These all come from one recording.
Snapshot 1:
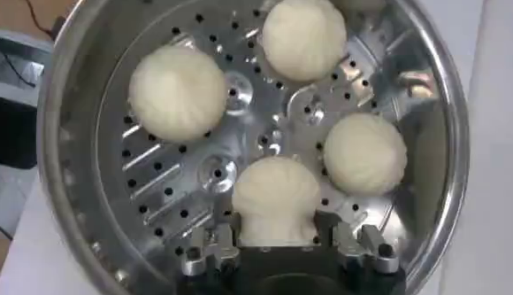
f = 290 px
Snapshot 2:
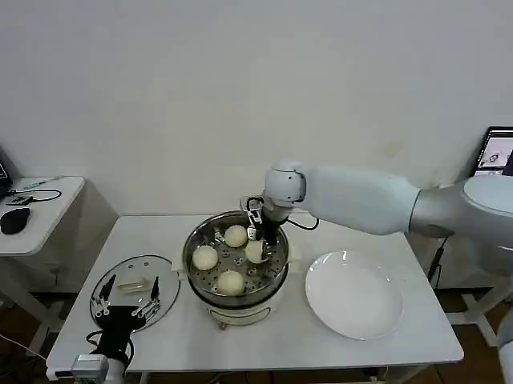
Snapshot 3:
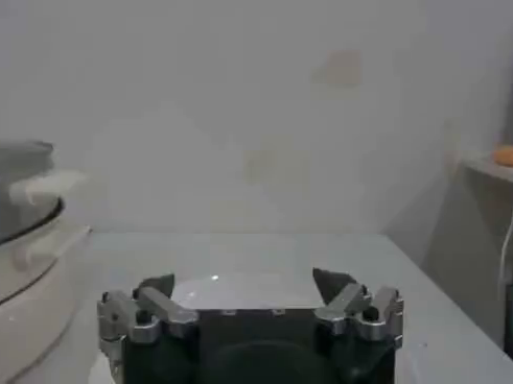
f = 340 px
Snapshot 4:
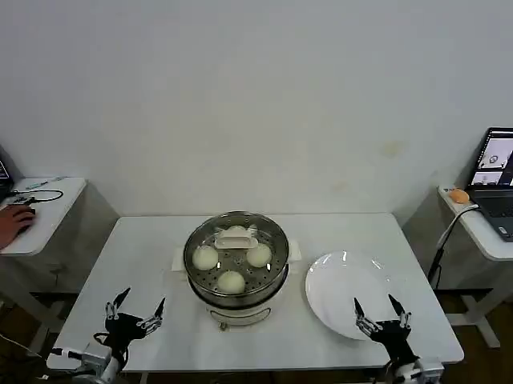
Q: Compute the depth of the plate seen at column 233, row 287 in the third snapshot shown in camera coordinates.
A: About 47.5cm.
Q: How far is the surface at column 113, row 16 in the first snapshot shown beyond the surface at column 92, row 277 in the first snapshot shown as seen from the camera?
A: About 3.6cm.
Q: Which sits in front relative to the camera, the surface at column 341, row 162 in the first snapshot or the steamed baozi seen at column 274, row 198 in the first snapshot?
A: The steamed baozi seen at column 274, row 198 in the first snapshot.
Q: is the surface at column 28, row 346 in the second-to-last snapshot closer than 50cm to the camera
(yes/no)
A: Yes.
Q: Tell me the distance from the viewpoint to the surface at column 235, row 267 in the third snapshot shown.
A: About 55.9cm.
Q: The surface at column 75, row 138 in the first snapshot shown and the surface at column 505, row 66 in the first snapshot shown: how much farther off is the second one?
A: About 24.0cm.
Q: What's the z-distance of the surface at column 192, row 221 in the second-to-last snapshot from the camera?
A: About 72.1cm.
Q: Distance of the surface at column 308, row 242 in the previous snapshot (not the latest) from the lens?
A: About 67.3cm.
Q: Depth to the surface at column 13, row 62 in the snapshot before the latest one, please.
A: About 63.0cm.
